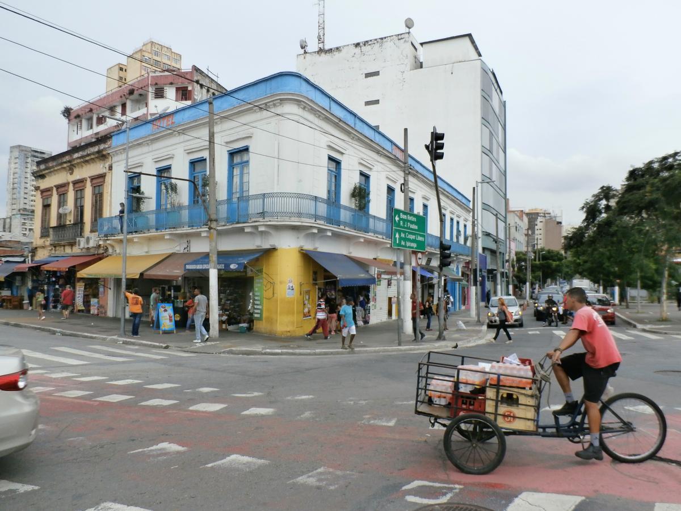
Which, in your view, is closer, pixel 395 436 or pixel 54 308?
pixel 395 436

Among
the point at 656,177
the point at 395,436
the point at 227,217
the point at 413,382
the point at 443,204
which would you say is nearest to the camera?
the point at 395,436

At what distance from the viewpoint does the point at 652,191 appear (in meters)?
23.5

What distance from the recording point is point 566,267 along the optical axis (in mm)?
78062

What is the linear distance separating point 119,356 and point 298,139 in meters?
9.47

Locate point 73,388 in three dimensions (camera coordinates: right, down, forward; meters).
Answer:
(-4.76, 2.37, 8.56)

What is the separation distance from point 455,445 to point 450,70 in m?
44.4

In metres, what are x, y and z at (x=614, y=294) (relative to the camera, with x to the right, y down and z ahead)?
(29.50, 4.18, 51.69)

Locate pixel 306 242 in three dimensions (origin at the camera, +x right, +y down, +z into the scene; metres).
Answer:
(-1.25, -0.49, 17.73)

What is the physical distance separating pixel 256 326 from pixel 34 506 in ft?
46.4

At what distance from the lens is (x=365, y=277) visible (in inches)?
730

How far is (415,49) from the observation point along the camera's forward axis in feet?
152

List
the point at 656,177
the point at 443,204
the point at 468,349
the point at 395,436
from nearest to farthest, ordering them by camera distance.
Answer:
the point at 395,436 < the point at 468,349 < the point at 656,177 < the point at 443,204

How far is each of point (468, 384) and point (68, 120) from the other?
67.2 meters

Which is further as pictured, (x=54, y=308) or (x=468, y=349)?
(x=54, y=308)

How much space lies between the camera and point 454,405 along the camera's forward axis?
4.82 meters

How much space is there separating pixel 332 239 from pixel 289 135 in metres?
4.37

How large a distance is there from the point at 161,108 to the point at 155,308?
125 ft

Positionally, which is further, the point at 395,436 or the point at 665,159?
the point at 665,159

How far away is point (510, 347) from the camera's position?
15.3 metres

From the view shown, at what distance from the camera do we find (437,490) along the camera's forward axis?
13.7 feet

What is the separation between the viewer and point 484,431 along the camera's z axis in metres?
4.68

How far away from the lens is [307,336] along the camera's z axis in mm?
16844
